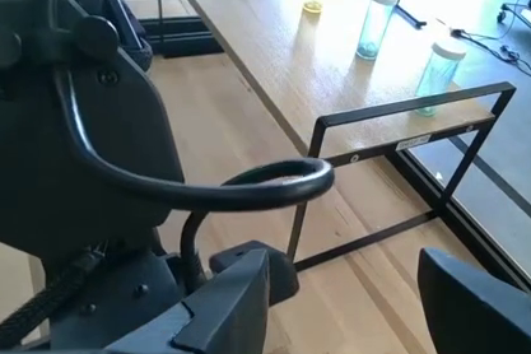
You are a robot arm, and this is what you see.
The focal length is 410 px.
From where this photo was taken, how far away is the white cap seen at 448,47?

12.6 in

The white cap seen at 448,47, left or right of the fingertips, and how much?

Right by 3.8 in

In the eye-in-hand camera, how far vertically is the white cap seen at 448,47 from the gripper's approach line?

Up by 2.0 in

